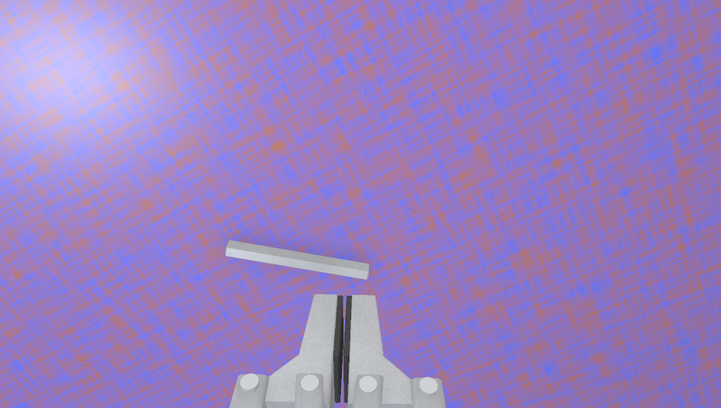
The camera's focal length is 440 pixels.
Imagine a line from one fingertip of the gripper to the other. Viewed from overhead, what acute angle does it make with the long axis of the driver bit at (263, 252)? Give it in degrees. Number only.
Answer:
9
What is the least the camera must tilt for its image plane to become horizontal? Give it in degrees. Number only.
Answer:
20
